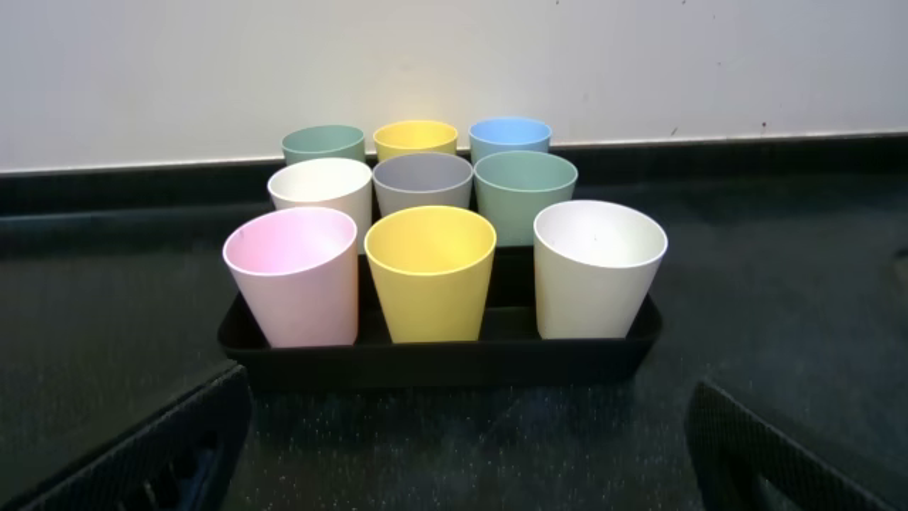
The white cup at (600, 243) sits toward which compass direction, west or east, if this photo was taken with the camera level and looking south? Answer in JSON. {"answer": "west"}
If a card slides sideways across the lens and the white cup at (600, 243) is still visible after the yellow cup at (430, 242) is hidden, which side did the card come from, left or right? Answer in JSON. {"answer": "left"}
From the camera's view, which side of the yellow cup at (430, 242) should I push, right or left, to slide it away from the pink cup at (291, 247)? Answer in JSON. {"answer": "left"}
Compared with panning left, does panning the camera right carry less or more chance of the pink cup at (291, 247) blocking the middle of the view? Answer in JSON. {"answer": "less"}
